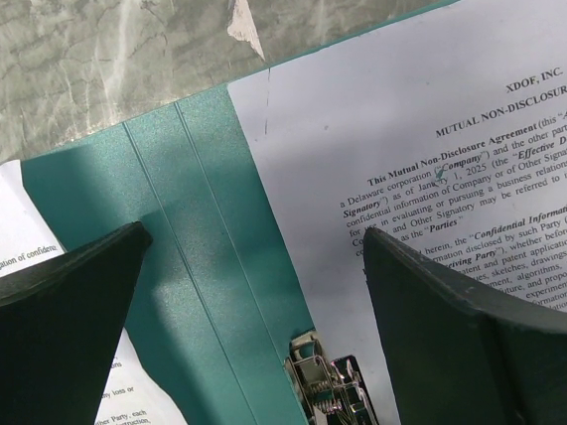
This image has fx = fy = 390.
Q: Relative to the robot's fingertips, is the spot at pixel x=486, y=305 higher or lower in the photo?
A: lower
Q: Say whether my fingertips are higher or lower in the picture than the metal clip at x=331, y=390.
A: higher
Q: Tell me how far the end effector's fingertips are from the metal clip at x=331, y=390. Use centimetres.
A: 7.7cm
